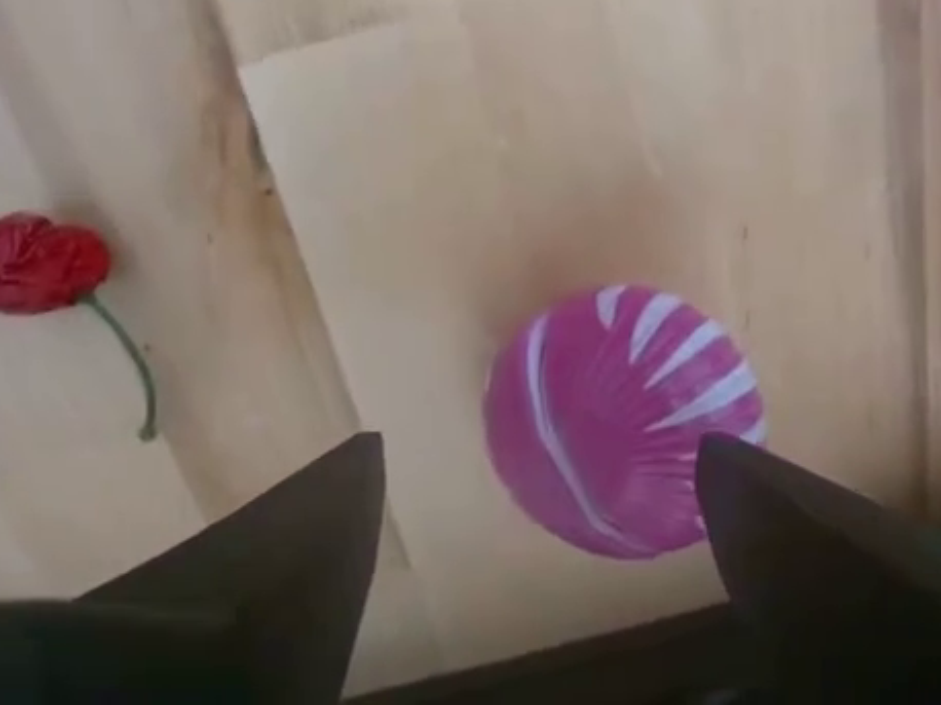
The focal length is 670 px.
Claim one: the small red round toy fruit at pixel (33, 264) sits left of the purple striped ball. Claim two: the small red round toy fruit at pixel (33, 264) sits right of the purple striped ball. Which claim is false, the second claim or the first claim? the second claim
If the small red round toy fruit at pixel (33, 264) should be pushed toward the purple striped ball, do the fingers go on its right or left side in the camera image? left
